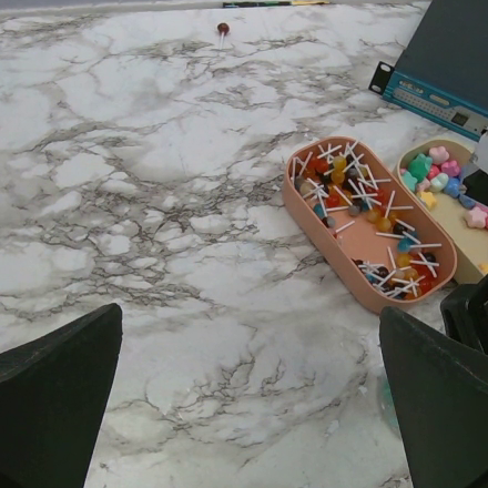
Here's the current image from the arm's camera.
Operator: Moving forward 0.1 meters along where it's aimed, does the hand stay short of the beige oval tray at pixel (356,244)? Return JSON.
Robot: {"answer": true}
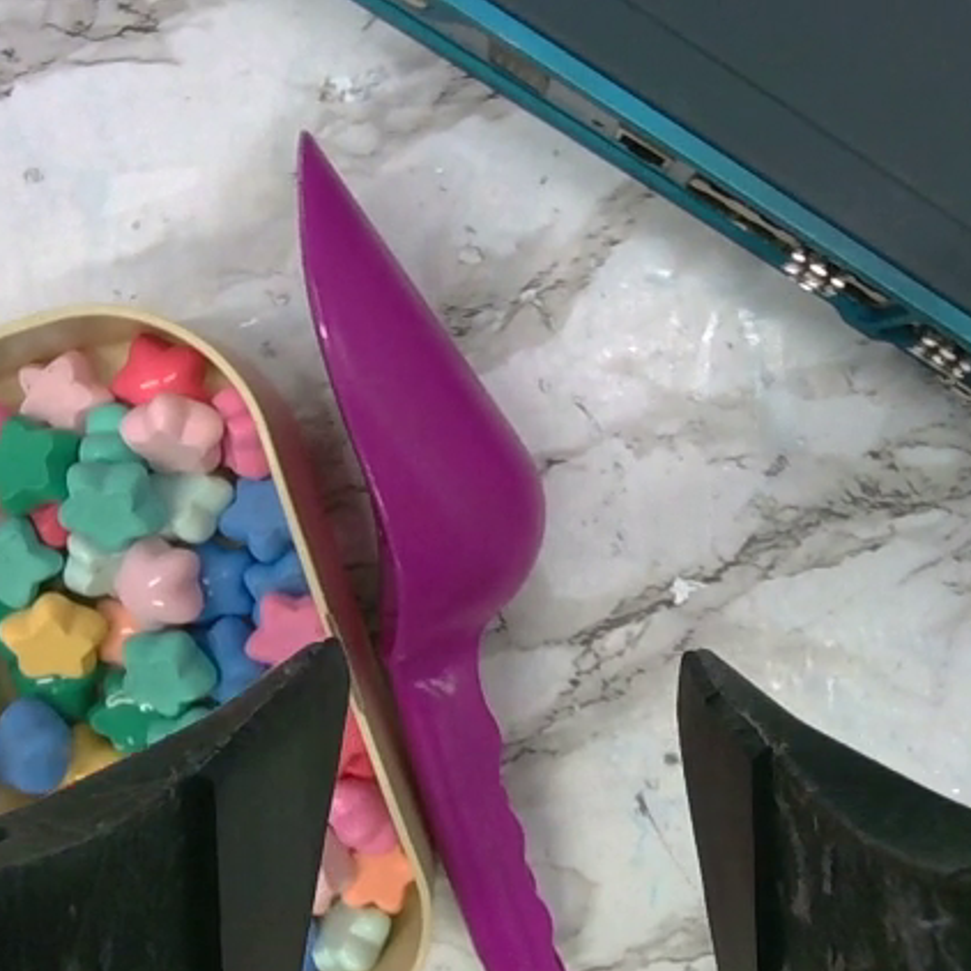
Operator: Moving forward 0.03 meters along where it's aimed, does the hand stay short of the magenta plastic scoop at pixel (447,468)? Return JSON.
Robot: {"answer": true}
